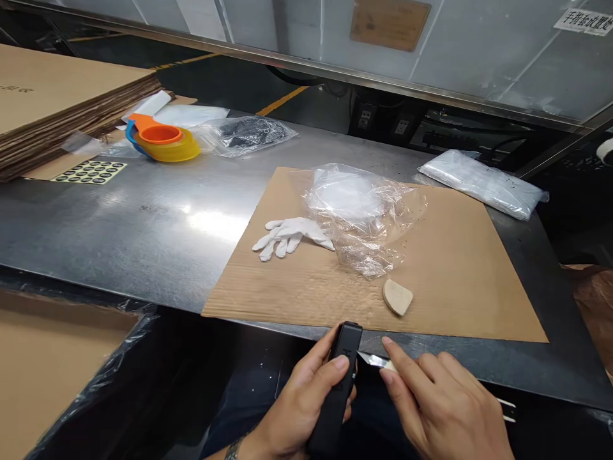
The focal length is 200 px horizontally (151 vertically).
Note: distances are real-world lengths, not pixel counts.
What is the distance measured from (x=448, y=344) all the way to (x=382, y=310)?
0.384 ft

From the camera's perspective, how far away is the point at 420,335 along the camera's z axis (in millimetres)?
288

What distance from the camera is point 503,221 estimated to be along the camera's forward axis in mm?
434

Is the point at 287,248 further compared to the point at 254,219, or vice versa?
the point at 254,219

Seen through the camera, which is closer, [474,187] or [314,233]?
[314,233]

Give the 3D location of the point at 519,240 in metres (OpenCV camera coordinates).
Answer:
(0.495, 0.033, 0.398)

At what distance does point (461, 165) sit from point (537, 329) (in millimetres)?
507

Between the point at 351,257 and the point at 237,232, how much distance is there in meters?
0.22

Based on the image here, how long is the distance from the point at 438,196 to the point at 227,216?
0.50 meters

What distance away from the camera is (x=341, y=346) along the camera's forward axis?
20.5 cm

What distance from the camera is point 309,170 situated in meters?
0.51

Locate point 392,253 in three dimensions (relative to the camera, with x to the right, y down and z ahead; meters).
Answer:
(0.152, 0.056, 0.338)

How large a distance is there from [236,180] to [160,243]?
225 mm

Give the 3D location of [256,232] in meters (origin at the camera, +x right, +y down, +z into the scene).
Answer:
(-0.092, 0.007, 0.404)

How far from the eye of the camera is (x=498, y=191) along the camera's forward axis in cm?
44.0

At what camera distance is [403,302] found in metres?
0.30

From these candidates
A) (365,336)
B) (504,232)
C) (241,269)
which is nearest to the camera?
(365,336)

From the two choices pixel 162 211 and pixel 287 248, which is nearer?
pixel 287 248

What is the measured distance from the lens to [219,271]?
1.192ft

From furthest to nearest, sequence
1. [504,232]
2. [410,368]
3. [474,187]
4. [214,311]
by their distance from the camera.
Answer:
[474,187] > [504,232] > [214,311] > [410,368]

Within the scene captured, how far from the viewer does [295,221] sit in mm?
392

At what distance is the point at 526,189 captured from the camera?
0.44 metres

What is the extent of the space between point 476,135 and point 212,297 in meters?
2.04
